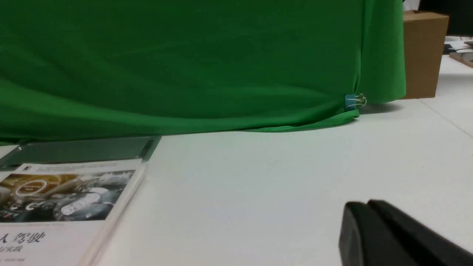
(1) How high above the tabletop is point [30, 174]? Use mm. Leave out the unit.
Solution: 31
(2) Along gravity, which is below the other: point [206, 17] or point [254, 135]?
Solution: point [254, 135]
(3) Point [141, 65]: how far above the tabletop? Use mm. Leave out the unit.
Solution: 132
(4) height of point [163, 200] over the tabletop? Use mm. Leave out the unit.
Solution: 0
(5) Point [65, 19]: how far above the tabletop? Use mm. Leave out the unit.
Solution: 224
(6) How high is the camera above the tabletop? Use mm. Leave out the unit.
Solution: 258
